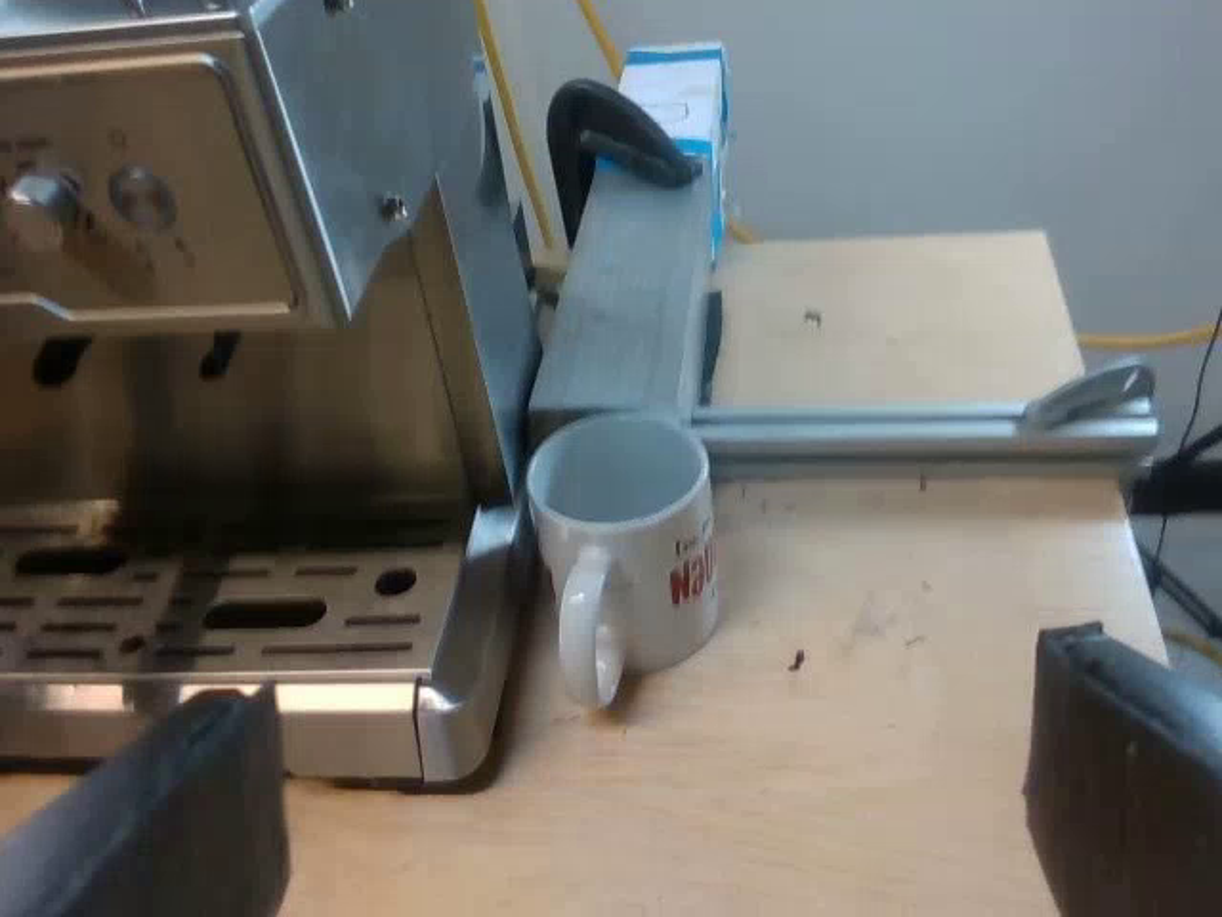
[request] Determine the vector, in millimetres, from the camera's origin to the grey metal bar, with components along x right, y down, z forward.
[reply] (1, -98, 658)
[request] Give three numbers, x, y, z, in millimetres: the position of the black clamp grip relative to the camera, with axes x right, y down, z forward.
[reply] (-11, -232, 792)
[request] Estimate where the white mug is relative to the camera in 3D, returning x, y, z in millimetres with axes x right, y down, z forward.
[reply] (-2, 28, 489)
